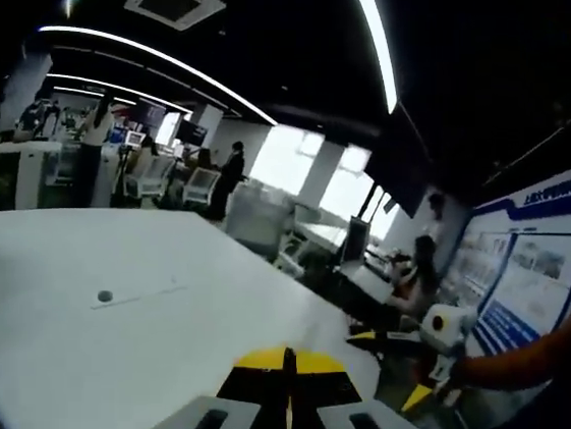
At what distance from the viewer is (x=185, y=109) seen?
5.783 m

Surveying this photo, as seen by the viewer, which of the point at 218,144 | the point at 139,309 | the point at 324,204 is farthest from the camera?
the point at 218,144

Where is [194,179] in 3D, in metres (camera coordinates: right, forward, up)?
(-1.256, 2.797, 0.511)

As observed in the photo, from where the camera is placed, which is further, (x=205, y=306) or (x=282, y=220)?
(x=282, y=220)

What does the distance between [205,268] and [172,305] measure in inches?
9.45

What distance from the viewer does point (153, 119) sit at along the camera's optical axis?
260.0 cm

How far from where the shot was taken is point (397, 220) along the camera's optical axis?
391.8 cm

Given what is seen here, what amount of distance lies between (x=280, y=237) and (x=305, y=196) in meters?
3.513

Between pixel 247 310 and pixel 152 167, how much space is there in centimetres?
249.6

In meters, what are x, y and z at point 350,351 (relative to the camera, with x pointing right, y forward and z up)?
(0.193, 0.517, -0.394)

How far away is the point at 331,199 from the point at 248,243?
356.5cm

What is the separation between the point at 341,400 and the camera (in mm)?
47

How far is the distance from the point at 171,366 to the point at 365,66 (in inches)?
122.97

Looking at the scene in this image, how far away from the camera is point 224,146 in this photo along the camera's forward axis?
20.590 ft

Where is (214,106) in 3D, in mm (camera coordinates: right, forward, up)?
(-2136, 5697, 3334)

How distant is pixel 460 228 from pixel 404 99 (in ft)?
9.040

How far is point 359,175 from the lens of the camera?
4.573 m

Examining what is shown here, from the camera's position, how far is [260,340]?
447 mm

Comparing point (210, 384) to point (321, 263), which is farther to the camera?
point (321, 263)

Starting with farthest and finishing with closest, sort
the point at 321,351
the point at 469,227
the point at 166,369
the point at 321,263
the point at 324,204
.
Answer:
the point at 324,204
the point at 469,227
the point at 321,263
the point at 321,351
the point at 166,369

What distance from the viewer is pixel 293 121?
515.3 cm

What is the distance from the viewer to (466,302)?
1685mm

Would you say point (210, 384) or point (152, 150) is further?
point (152, 150)
